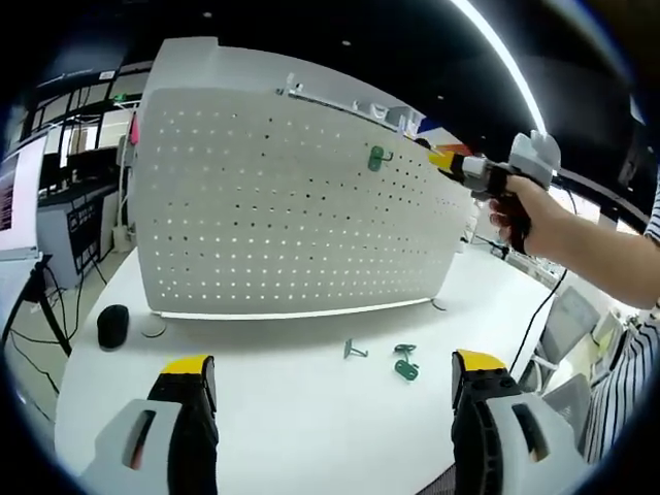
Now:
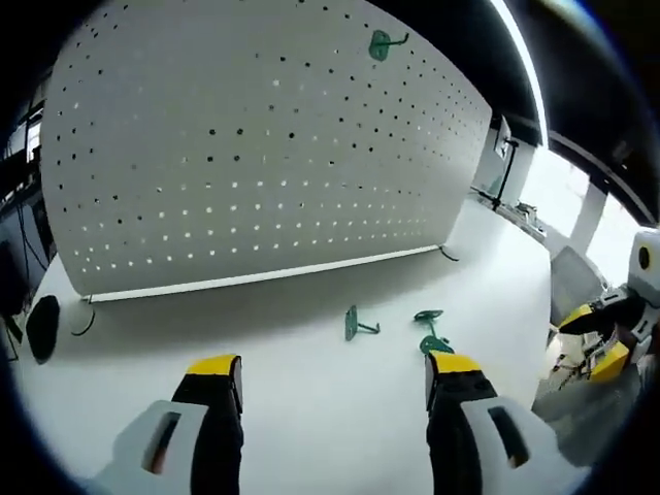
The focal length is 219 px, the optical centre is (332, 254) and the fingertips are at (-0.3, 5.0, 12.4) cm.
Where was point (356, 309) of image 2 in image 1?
[352, 341]
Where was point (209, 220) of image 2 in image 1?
[248, 277]
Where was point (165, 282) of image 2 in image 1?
[214, 311]
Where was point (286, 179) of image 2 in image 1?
[299, 256]
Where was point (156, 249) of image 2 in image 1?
[209, 289]
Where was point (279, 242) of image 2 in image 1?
[293, 295]
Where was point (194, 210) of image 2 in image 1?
[239, 270]
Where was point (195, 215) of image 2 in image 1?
[239, 273]
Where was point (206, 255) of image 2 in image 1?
[244, 298]
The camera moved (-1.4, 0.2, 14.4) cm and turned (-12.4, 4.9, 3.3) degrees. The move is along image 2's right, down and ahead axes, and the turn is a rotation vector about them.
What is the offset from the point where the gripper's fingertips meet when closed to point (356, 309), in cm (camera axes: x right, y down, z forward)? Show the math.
In image 1: (352, 341)
Lens distortion: too large to triangulate
Depth ≈ 24.2 cm
Right of the camera ≈ 2.7 cm
Down from the camera ≈ 6.3 cm
From the fingertips = (right, down, depth) - fingertips = (2.7, 6.3, 24.2) - (-0.3, 5.0, 12.4) = (3.0, 1.3, 11.8) cm
Is that point where the fingertips would close? no
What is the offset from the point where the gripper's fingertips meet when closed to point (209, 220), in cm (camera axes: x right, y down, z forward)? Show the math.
In image 1: (248, 277)
Lens distortion: too large to triangulate
Depth ≈ 19.6 cm
Right of the camera ≈ -12.4 cm
Down from the camera ≈ -3.5 cm
From the fingertips = (right, down, depth) - fingertips = (-12.4, -3.5, 19.6) - (-0.3, 5.0, 12.4) = (-12.1, -8.5, 7.2) cm
Is that point where the fingertips would close? no
